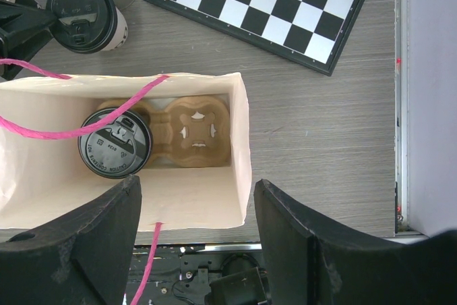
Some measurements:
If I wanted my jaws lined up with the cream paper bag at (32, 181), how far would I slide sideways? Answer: About 16.4 centimetres to the left, I think.
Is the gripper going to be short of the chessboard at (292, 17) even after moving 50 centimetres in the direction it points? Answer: no
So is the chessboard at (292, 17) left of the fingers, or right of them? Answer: Going by the photo, right.
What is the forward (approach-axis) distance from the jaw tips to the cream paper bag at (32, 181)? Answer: 7.5 centimetres or so.
